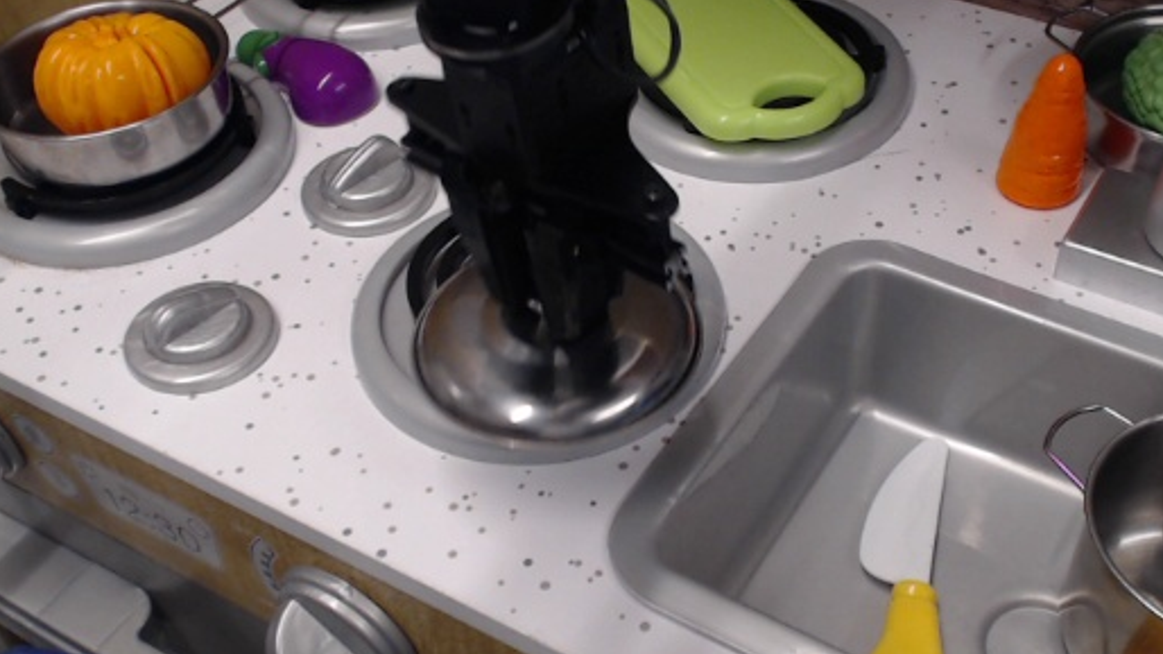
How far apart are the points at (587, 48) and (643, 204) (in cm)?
4.4
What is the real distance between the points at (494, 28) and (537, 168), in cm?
4.3
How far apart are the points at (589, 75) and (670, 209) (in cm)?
4.4
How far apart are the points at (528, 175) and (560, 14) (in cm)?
4.8
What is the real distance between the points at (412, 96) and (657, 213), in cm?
9.1
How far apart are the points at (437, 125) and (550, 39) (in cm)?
6.3
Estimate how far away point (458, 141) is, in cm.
38.1
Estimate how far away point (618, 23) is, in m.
0.366
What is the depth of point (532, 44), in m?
0.333
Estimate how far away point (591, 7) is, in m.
0.354
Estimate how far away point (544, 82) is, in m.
0.350
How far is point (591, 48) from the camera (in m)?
0.361
